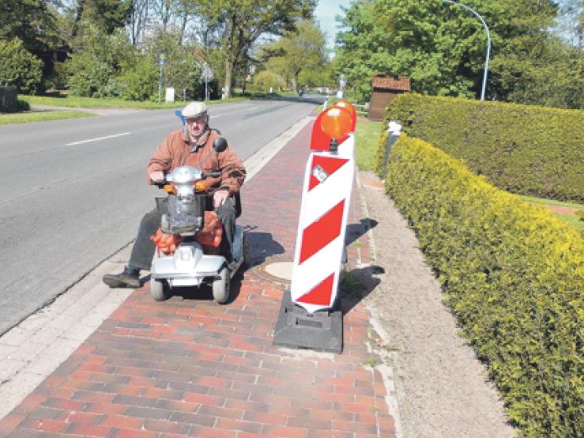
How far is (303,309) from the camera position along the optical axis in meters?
4.69

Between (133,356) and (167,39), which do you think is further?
(167,39)

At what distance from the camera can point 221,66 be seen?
208ft

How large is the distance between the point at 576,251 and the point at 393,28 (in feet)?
117

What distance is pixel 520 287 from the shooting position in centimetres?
379

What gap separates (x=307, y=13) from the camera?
6395 centimetres

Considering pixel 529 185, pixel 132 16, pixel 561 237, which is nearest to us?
pixel 561 237

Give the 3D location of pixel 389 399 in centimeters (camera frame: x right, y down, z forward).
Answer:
(63, 117, 377)

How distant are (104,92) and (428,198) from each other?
124 ft

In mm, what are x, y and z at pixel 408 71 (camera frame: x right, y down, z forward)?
(7312, -9312, 36780)

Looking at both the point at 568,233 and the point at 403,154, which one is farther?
the point at 403,154

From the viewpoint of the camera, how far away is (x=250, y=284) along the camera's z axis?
5.70 m

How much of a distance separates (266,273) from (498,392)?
2722 mm

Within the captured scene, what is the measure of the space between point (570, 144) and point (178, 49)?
37061 mm

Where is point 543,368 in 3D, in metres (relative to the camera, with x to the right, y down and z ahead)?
(1.39, 0.82, 3.26)

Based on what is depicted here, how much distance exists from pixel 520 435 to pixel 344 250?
11.8 ft

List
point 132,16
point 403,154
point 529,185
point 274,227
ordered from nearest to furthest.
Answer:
point 274,227 → point 403,154 → point 529,185 → point 132,16

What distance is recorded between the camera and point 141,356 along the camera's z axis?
4.06 m

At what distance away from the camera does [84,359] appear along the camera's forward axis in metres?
3.97

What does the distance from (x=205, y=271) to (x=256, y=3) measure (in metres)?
61.4

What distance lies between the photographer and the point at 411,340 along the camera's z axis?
471 centimetres

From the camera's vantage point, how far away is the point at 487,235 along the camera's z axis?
4657 millimetres

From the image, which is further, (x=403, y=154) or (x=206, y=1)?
(x=206, y=1)
